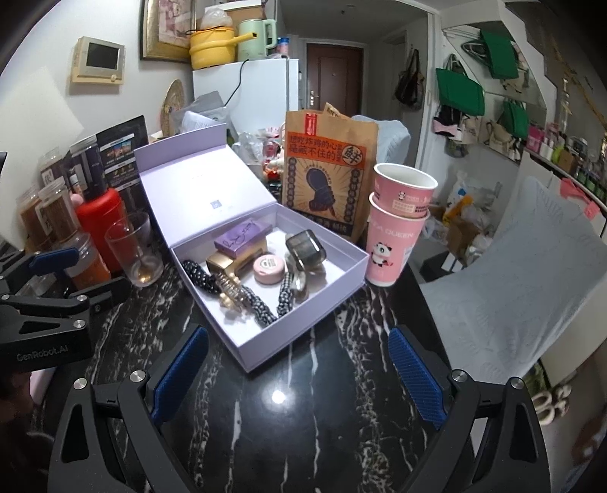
From this photo, how wide is the round pink compact located at (268, 267)? Use a full sentence.
The width across the round pink compact located at (268, 267) works out to 4.7 cm.
What is the direct line distance between the round pink compact located at (268, 267) and the purple case located at (249, 231)? Use a full sentence.
The Euclidean distance from the round pink compact located at (268, 267) to the purple case located at (249, 231) measures 6.8 cm.
Quick one: the box located at (201, 190) or the round pink compact located at (268, 267), which is farther out from the camera? Use a full sentence.
Comparing the round pink compact located at (268, 267) with the box located at (201, 190), the object at greater depth is the box.
